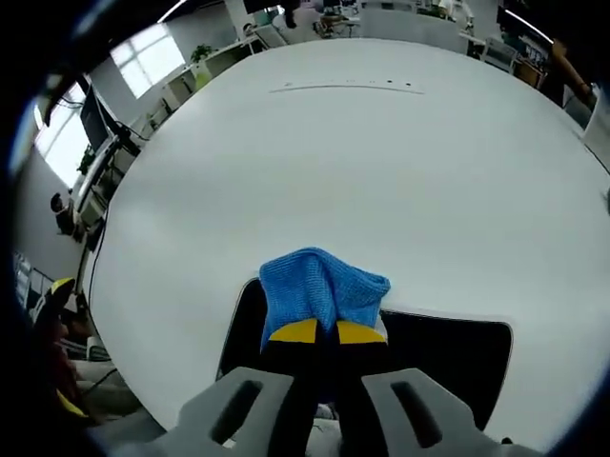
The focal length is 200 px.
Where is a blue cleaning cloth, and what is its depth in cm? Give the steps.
Pixel: (308, 285)
Endpoints: (313, 247), (328, 332)
Size in the image = sqrt((328 - 313)^2 + (332 - 247)^2) = 86 px
Actual size ≈ 5.0 cm
Depth = focal length * actual size / size in the image = 200 * 5.0 / 86 = 11.6 cm
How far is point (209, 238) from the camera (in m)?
0.19
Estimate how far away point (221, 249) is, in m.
0.18
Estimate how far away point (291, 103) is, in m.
0.28
